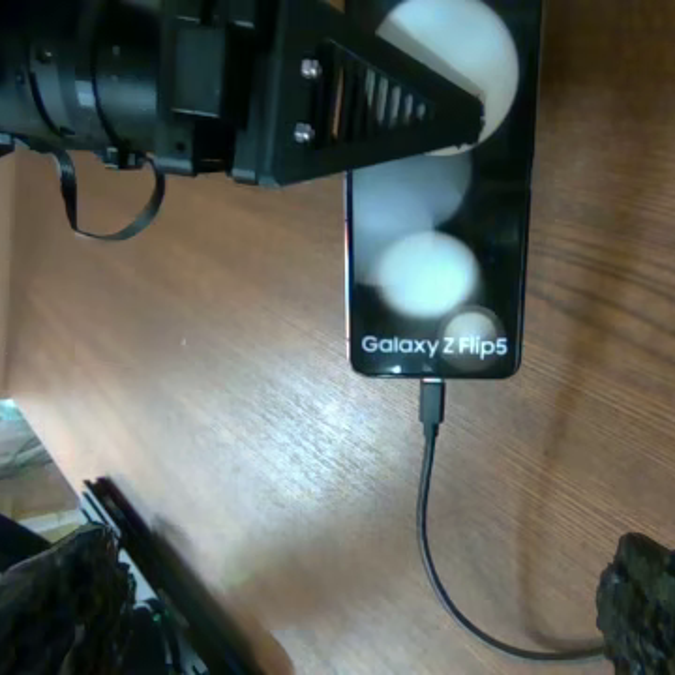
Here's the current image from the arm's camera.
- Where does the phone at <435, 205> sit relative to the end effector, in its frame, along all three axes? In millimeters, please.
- 22 mm to the right, then 25 mm up, then 139 mm forward.
